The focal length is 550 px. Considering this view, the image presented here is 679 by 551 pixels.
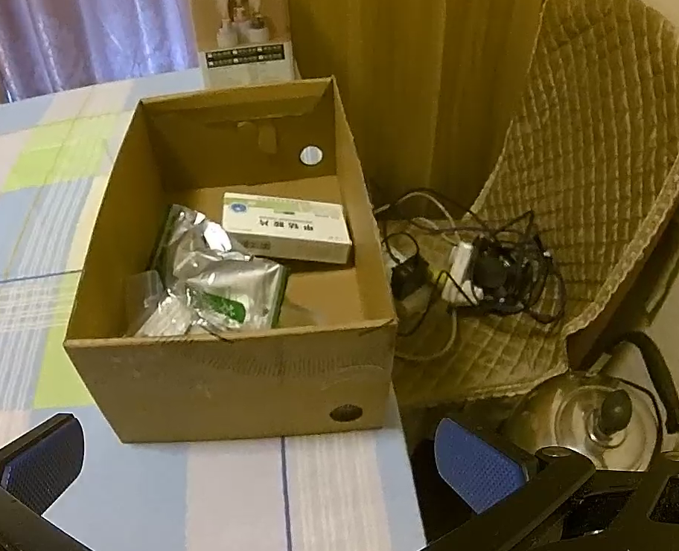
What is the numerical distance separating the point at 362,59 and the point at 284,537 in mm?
796

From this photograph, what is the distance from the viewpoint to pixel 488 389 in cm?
83.3

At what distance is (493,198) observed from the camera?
3.483ft

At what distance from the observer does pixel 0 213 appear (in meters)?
0.618

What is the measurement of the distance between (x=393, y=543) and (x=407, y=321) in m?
0.534

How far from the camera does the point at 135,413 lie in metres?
0.379

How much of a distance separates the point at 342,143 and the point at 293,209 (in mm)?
84

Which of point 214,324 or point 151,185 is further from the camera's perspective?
point 151,185

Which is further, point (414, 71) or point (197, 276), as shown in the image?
point (414, 71)

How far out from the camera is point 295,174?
0.638 meters

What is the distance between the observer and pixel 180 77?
851mm

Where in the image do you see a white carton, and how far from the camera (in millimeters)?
(288,227), 522 millimeters

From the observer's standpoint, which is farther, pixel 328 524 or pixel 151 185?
pixel 151 185

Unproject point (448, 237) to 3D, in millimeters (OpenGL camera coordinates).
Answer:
(204, 70, -1030)

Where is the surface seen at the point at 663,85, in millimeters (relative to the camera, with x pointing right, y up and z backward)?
(409, 231, -579)

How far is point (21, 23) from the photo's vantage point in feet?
4.653

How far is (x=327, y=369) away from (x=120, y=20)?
5.251 feet

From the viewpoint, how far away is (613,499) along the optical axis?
79 mm
